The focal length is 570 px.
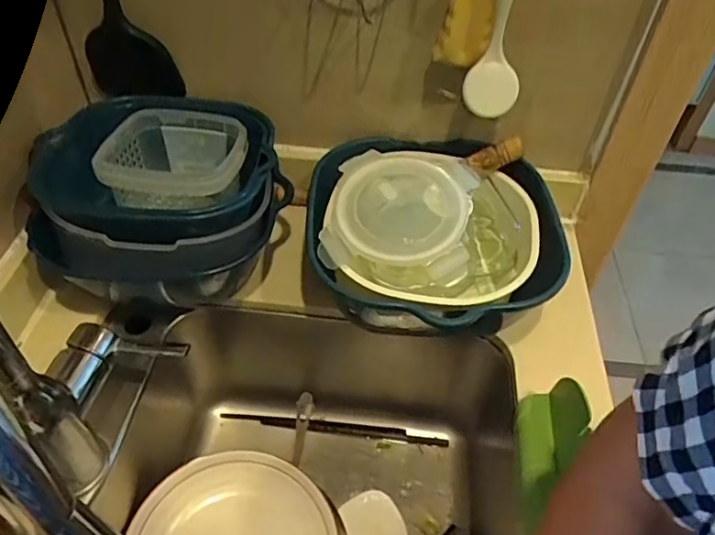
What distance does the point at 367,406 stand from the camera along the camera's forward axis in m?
0.72

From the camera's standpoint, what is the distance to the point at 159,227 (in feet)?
1.66

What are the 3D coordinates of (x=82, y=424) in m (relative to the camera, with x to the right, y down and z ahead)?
(-0.226, 0.130, 0.471)

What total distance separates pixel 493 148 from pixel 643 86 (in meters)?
0.15

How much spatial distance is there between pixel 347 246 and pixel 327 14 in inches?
9.48

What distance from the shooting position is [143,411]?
0.65 metres

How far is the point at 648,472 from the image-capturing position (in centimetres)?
28.2

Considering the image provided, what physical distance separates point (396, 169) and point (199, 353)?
0.30m

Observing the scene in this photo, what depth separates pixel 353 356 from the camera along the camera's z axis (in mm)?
773

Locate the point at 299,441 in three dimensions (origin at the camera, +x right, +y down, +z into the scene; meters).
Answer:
(-0.065, 0.193, 0.635)

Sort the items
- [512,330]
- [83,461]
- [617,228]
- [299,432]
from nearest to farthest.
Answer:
[83,461], [512,330], [299,432], [617,228]

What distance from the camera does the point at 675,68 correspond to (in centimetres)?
54.4

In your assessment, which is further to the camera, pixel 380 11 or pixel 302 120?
pixel 302 120

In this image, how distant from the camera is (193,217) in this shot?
19.98 inches

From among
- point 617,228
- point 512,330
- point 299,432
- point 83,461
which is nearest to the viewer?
point 83,461

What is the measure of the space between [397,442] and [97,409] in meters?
0.35

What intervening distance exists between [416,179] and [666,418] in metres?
0.33

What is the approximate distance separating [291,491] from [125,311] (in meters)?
0.26

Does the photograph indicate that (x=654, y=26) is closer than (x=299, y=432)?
Yes

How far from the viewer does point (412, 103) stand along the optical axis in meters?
0.64

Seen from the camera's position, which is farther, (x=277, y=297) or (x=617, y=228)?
(x=617, y=228)

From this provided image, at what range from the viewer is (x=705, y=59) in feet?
1.86

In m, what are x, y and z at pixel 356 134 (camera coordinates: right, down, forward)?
(-0.002, -0.160, 0.685)
